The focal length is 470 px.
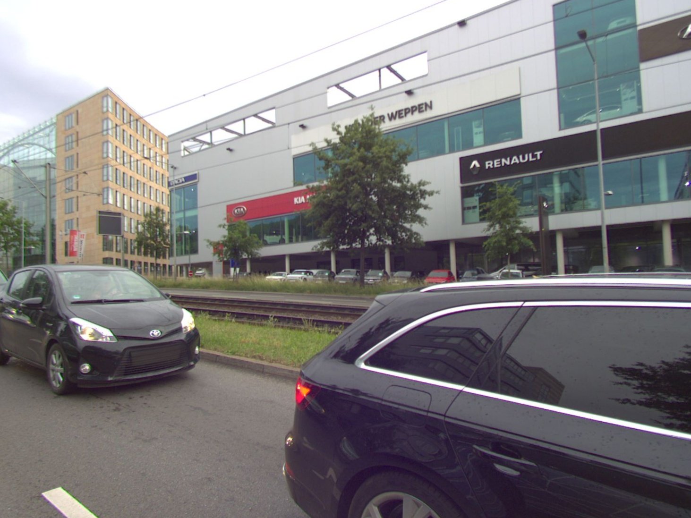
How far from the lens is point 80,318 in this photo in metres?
5.32

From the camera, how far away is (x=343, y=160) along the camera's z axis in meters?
30.5

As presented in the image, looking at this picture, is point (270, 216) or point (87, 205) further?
point (87, 205)

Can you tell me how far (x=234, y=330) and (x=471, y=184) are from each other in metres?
30.1

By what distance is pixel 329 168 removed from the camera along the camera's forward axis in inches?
1168

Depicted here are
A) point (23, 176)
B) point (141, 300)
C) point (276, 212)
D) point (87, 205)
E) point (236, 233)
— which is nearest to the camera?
point (141, 300)

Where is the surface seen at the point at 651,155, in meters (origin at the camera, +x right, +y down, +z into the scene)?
(18.71, -6.17, 29.66)

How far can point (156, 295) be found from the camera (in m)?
6.50

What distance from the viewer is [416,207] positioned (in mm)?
29798

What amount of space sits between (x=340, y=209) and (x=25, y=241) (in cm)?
5814

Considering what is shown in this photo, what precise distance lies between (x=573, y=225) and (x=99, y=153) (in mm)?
66726

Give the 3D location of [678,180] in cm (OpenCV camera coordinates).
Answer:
(1977, -456, 2894)

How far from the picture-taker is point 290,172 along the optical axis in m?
47.8

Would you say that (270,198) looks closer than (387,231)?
No

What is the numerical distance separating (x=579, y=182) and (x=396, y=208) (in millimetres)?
12634

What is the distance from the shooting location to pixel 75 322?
5.17 m

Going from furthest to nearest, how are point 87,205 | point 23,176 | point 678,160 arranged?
point 87,205 → point 678,160 → point 23,176

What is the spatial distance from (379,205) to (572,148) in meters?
13.3

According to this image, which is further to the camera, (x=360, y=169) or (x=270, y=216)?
(x=270, y=216)

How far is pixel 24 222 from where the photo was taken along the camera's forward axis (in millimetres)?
65260

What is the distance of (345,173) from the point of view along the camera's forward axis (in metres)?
28.7

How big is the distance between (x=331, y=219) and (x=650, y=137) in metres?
20.1

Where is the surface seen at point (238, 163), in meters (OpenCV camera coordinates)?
(-12.11, -10.45, 52.64)
